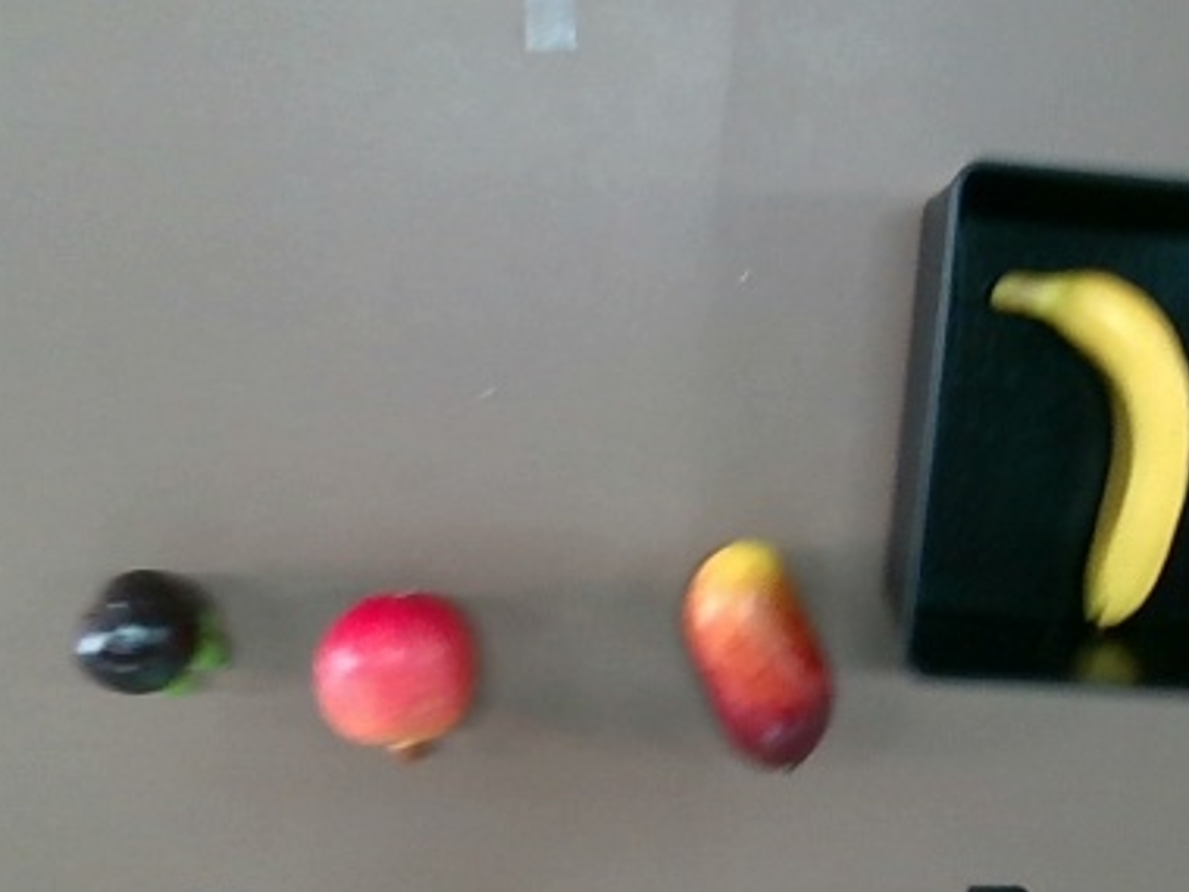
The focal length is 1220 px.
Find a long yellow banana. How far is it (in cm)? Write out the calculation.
Pixel: (1109, 320)
Opposite edges: (1070, 271), (1161, 567)
Size in the image = sqrt((1161 - 1070)**2 + (567 - 271)**2) = 310 px
Actual size ~ 16.1 cm
Depth = focal length * actual size / size in the image = 1220 * 16.1 / 310 = 63.4 cm
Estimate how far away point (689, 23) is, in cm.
60.6
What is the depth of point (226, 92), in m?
0.602
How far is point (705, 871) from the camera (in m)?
0.683
